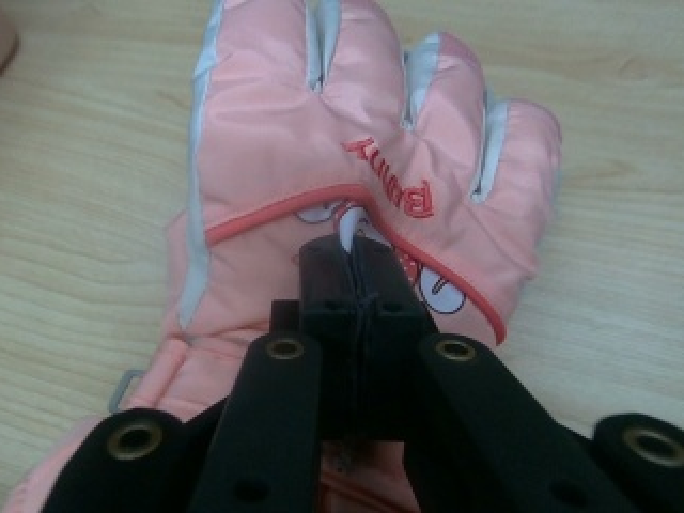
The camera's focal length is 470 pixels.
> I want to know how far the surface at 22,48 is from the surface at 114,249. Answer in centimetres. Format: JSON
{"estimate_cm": 16.5}
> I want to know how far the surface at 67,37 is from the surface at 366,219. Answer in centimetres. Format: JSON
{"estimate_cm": 25.3}
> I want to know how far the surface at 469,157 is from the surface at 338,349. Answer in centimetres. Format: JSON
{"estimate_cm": 8.2}
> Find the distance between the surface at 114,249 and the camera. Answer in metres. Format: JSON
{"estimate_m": 0.197}
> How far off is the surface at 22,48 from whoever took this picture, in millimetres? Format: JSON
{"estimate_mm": 260}
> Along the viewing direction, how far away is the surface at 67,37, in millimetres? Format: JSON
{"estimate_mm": 262}
